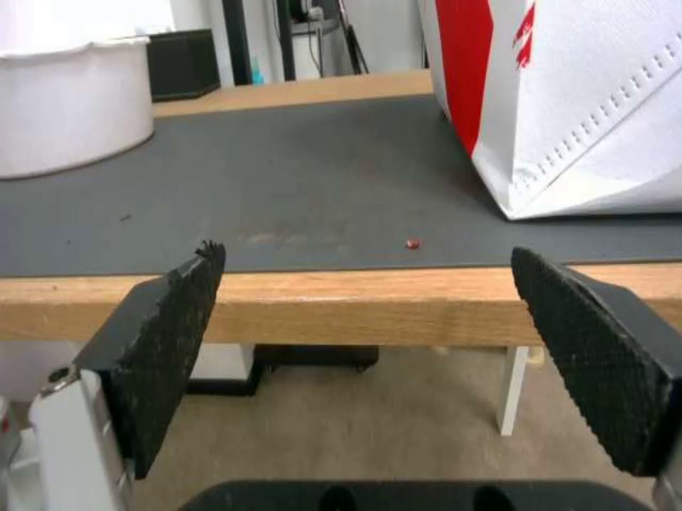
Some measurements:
Need the farther of the spot at 214,169 and the spot at 379,52 from the camera.

The spot at 379,52.

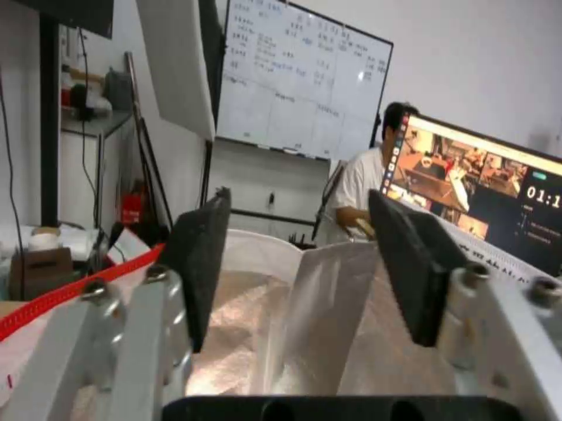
Need the farther of the spot at 354,126 and the spot at 125,179 from the camera.

The spot at 354,126.

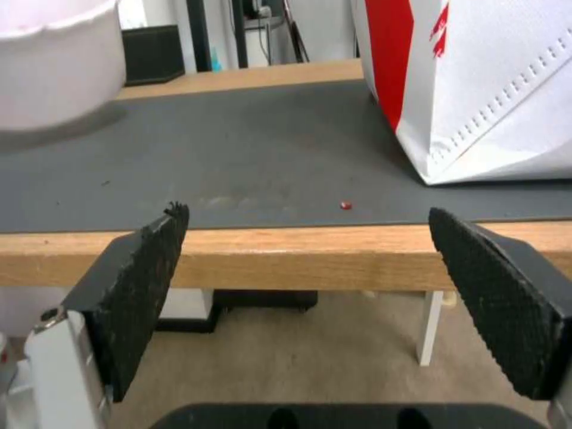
Need the farther of the spot at 522,383 and the spot at 210,310 from the camera.

The spot at 210,310.

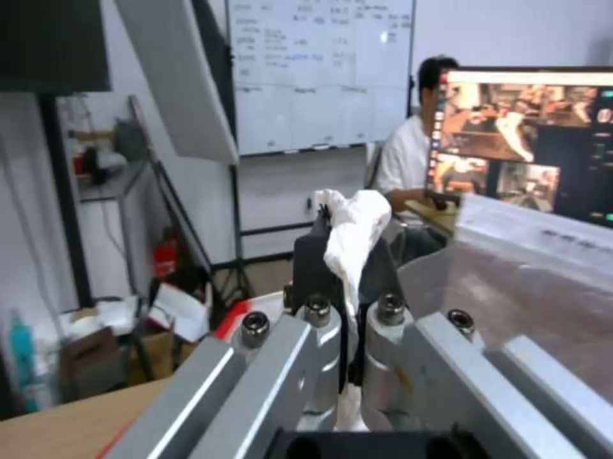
Need the farther of the spot at 115,311 and the spot at 312,115 from the camera.

The spot at 312,115.

